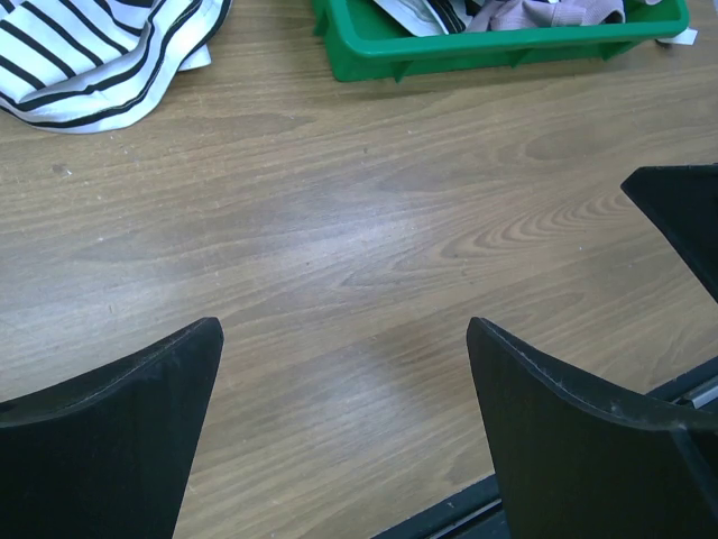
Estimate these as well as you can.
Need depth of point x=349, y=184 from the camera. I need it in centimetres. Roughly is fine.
35
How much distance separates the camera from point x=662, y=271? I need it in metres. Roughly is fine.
0.46
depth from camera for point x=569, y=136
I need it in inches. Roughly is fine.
17
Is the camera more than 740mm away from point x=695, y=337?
no
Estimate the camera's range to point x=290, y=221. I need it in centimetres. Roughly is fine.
33
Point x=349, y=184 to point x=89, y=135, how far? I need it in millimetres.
182
